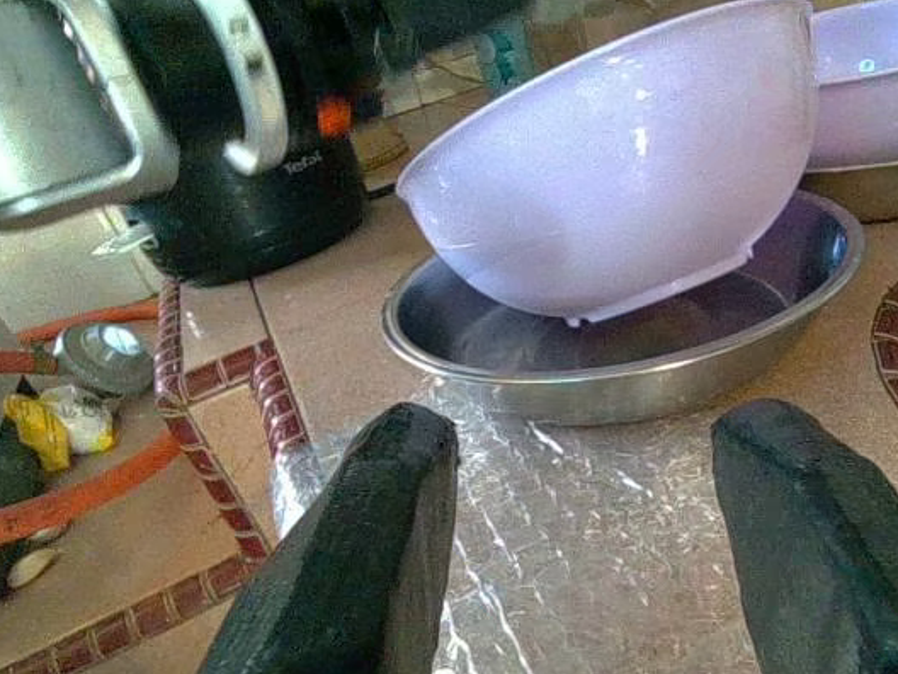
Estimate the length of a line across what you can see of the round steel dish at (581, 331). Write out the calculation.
True span ≈ 12.7 cm
Edge pixels: (409, 363), (847, 282)
Apparent span = √((847 − 409)² + (363 − 282)²) = 445 px
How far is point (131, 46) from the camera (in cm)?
18.1
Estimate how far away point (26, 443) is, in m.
0.515
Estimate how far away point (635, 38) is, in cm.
16.5
